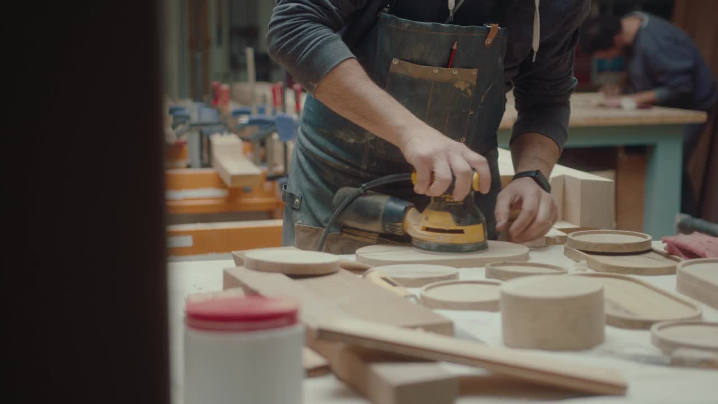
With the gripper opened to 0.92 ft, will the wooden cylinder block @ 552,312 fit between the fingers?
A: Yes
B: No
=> A
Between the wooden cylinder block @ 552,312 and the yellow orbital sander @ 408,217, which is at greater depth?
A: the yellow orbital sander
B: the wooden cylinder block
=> A
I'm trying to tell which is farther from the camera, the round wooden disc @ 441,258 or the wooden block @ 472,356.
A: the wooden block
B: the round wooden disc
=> B
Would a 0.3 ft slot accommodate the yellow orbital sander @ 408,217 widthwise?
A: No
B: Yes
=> A
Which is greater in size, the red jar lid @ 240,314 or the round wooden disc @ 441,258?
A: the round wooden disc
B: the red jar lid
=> A
